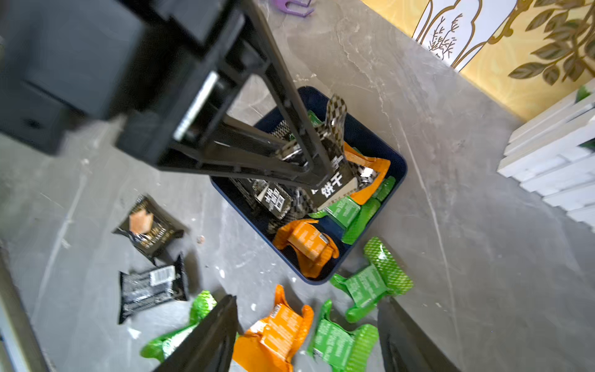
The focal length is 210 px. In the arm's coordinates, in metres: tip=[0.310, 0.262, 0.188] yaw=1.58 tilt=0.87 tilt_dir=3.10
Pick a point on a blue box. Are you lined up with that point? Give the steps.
Blue box: at (362, 140)
Where the gripper would land if lowered straight down: (293, 290)
Error right in the image ~ 0.092 m
Error up in the image ~ 0.183 m
Image right, in the arm's axes = (cos(yaw), sin(yaw)) = (cos(1.58), sin(1.58)) = (-0.009, 1.000)
Image up, in the arm's axes = (-sin(yaw), cos(yaw)) = (-1.000, -0.009)
Move = error right * image right + error up * image up = 0.092 * (-0.009, 1.000) + 0.183 * (-1.000, -0.009) = (-0.184, 0.090) m
Goal = tip + move = (0.310, 0.262) + (-0.184, 0.090) = (0.126, 0.352) m
Distance to move = sqrt((-0.184)**2 + 0.090**2) = 0.205 m
Lined up (within 0.02 m)? 0.205 >= 0.02, so no
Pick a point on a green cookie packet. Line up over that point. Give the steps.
Green cookie packet: at (344, 349)
Where the gripper would land if lowered straight down: (293, 290)
Error right in the image ~ 0.057 m
Error up in the image ~ -0.054 m
Image right, in the arm's axes = (cos(yaw), sin(yaw)) = (cos(1.58), sin(1.58)) = (-0.009, 1.000)
Image up, in the arm's axes = (-sin(yaw), cos(yaw)) = (-1.000, -0.009)
Move = error right * image right + error up * image up = 0.057 * (-0.009, 1.000) + (-0.054) * (-1.000, -0.009) = (0.053, 0.057) m
Goal = tip + move = (0.310, 0.262) + (0.053, 0.057) = (0.363, 0.319) m
Distance to move = sqrt(0.053**2 + 0.057**2) = 0.078 m
Already lined up (within 0.02 m)? 0.078 >= 0.02, so no
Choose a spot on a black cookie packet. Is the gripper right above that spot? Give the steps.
Black cookie packet: at (149, 288)
Where the gripper would land if lowered straight down: (293, 290)
Error right in the image ~ -0.166 m
Error up in the image ~ 0.001 m
Image right, in the arm's axes = (cos(yaw), sin(yaw)) = (cos(1.58), sin(1.58)) = (-0.009, 1.000)
Image up, in the arm's axes = (-sin(yaw), cos(yaw)) = (-1.000, -0.009)
Move = error right * image right + error up * image up = -0.166 * (-0.009, 1.000) + 0.001 * (-1.000, -0.009) = (0.000, -0.166) m
Goal = tip + move = (0.310, 0.262) + (0.000, -0.166) = (0.310, 0.096) m
Distance to move = sqrt(0.000**2 + (-0.166)**2) = 0.166 m
Lined up (within 0.02 m)? 0.166 >= 0.02, so no
